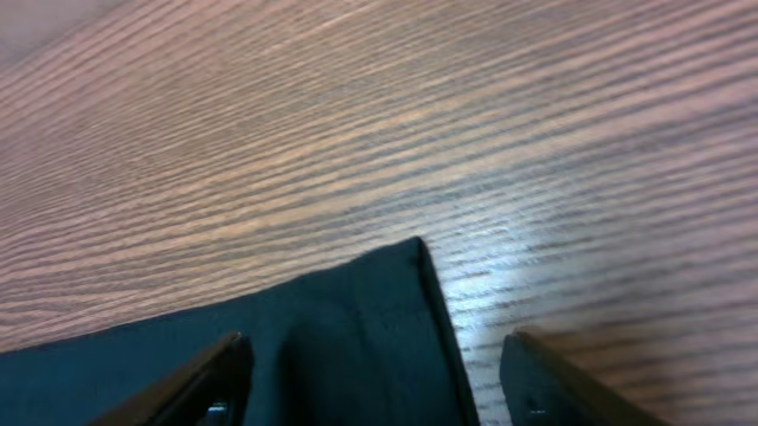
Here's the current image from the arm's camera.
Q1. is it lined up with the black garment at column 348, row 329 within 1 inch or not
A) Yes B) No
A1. A

